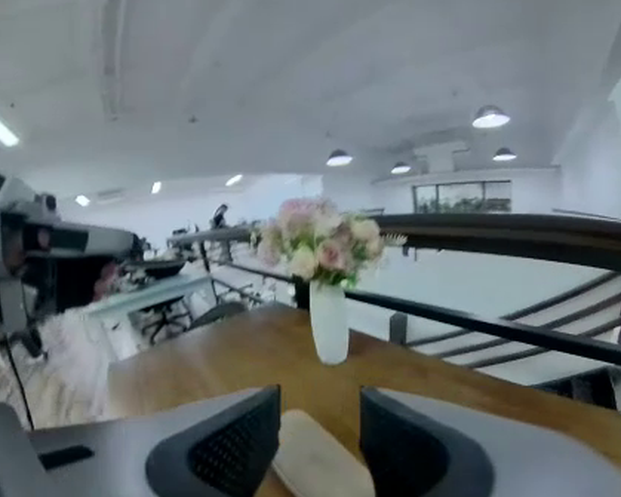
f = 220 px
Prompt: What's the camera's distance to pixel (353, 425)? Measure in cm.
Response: 26.9

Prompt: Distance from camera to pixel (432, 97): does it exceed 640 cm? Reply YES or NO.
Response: NO

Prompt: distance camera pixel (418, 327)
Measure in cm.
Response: 195.7

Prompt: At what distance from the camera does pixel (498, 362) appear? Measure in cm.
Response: 128.3

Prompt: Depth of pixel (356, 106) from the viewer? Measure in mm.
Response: 3917

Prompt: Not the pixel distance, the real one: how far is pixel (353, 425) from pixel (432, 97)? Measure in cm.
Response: 471.7

